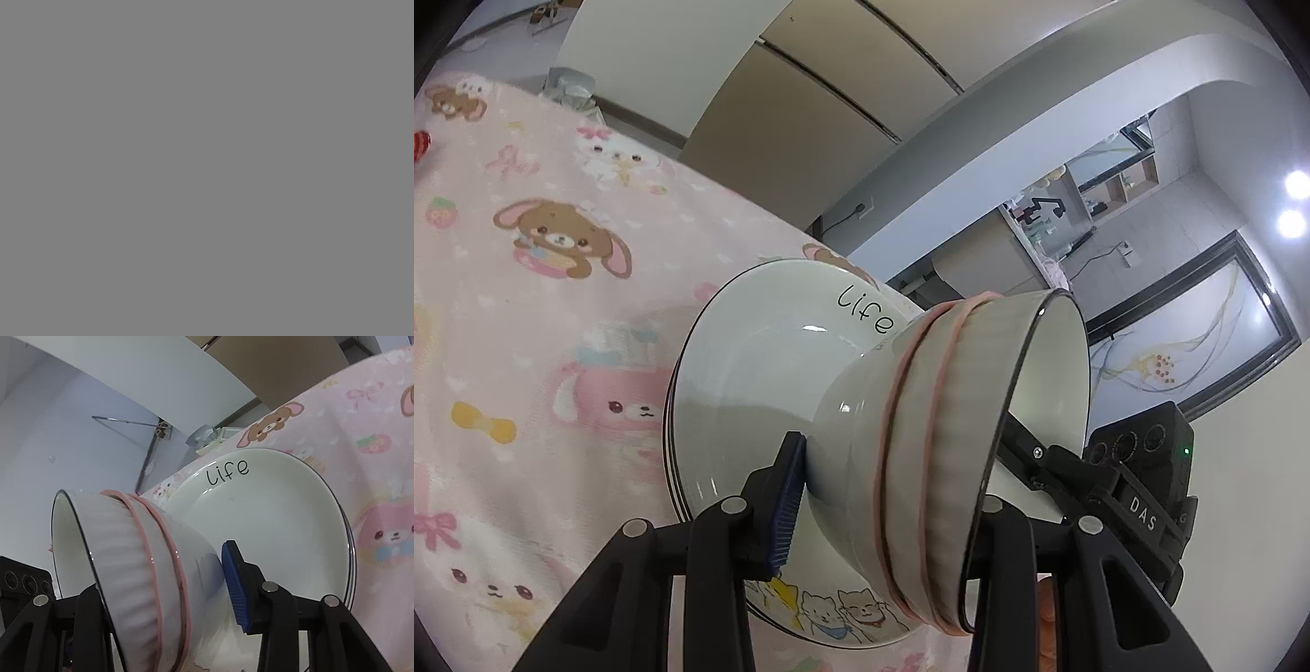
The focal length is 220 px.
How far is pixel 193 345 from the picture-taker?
119.2cm

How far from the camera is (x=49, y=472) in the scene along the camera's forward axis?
2.040 metres

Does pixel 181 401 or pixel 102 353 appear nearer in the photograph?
pixel 102 353

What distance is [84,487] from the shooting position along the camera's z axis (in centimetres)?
233.4

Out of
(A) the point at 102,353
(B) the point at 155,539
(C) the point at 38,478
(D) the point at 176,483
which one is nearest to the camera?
(B) the point at 155,539

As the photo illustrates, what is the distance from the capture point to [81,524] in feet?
0.226

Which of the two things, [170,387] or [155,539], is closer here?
[155,539]

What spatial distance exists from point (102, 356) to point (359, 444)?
5.880 feet

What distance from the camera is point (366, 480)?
12.8cm

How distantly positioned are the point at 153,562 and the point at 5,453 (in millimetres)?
2861

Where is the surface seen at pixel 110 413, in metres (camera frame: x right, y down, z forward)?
(-1.427, -1.351, 2.789)

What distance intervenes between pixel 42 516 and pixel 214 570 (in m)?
2.556

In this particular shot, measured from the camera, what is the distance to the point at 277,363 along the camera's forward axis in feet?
2.603

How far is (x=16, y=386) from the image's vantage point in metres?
1.748

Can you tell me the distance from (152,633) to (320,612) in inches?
2.62

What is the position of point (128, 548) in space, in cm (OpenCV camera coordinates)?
(-3.0, 1.7, 7.7)

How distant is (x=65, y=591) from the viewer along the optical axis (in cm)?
12.6

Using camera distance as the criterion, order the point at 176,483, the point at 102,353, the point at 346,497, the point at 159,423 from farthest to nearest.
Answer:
the point at 159,423, the point at 102,353, the point at 176,483, the point at 346,497

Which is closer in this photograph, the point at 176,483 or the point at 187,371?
the point at 176,483

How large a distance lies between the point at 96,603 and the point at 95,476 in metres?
2.803

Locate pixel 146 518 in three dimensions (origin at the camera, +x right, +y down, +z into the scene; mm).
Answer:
(-27, 6, 94)

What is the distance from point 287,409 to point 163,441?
2.971 meters

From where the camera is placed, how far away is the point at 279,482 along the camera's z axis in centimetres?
16.9
